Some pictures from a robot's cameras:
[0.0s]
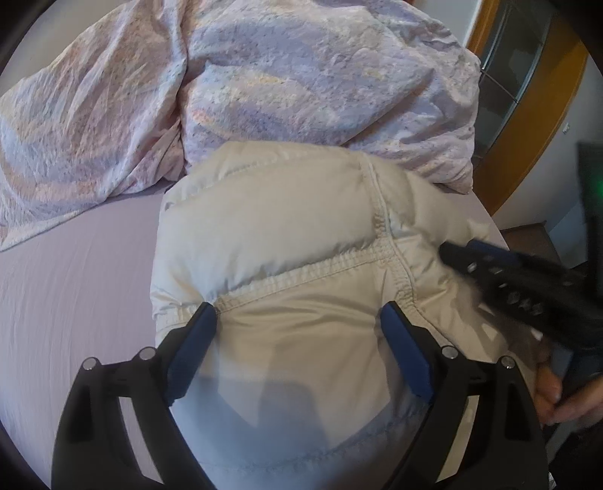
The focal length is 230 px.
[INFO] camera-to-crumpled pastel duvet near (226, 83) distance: 23 centimetres
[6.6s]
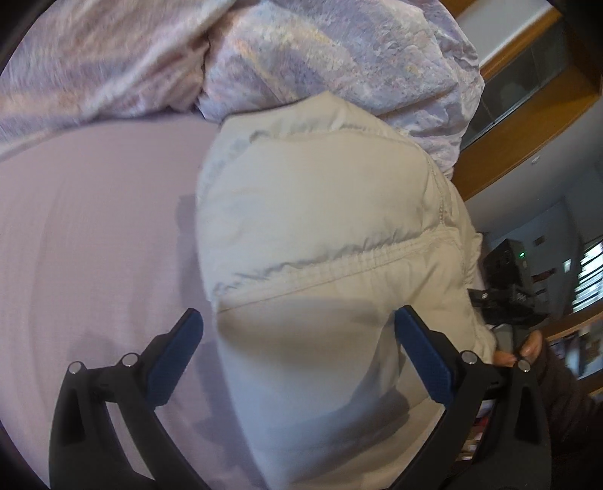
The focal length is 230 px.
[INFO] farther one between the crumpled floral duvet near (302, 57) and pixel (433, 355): the crumpled floral duvet near (302, 57)
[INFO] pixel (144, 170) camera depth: 17 centimetres
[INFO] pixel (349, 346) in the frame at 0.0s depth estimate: 12 centimetres
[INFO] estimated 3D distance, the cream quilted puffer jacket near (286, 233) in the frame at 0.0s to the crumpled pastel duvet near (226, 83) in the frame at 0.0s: 24 centimetres
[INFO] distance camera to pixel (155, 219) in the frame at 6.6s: 17 centimetres
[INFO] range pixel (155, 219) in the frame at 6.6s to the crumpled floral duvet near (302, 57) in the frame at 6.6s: 24 centimetres
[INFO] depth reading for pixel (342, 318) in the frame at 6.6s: 10 centimetres
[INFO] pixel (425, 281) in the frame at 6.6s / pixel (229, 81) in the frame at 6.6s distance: 28 centimetres
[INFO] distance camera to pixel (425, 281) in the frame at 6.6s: 12 centimetres
